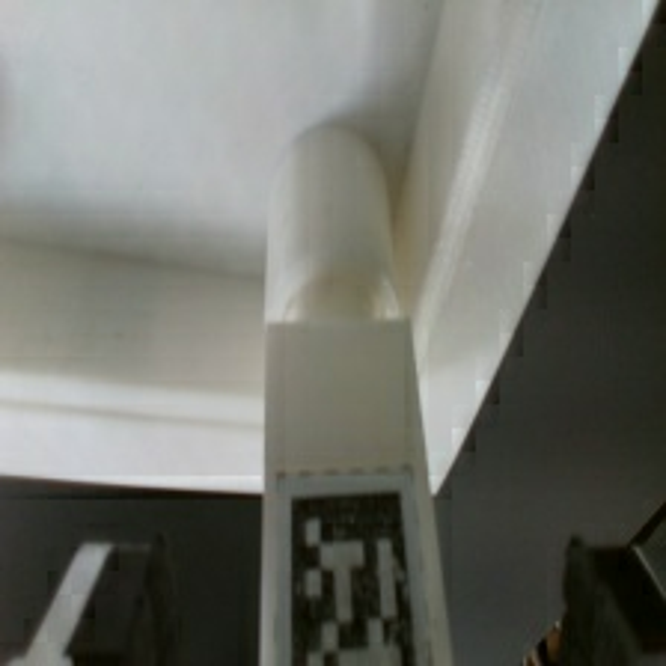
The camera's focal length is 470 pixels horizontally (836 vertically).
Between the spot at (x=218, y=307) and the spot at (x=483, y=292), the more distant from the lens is the spot at (x=218, y=307).
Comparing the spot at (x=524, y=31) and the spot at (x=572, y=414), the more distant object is the spot at (x=572, y=414).
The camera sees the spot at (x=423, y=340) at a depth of 4.8 inches.
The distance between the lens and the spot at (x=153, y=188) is 4.9 inches.
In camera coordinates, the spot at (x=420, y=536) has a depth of 3.3 inches.
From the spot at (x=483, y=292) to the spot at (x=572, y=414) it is 4.1 inches.
